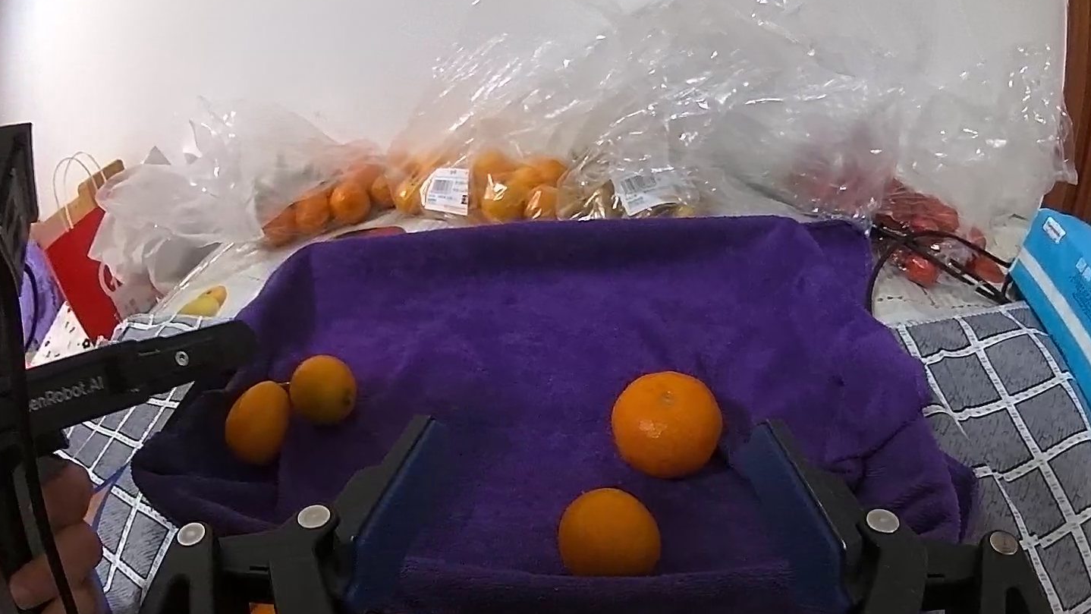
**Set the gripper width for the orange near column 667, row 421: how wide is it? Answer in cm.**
A gripper closing on the orange near column 667, row 421 needs an opening of about 4.0 cm.

